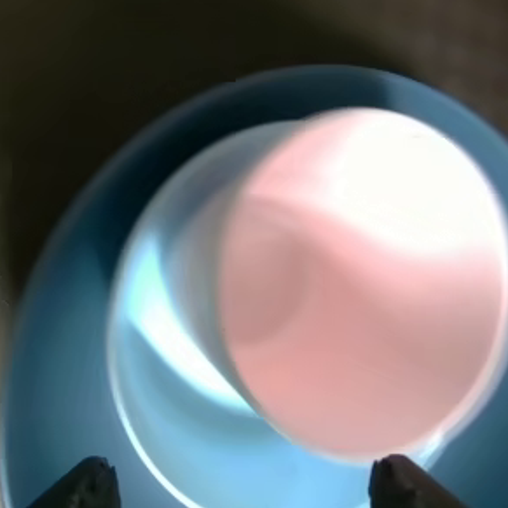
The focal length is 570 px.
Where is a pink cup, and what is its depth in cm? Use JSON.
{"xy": [369, 260], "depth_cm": 12.9}
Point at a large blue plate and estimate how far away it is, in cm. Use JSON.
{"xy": [505, 466], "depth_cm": 22.1}
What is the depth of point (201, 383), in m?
0.200
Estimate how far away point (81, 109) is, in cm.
18.5
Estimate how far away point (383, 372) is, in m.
0.128
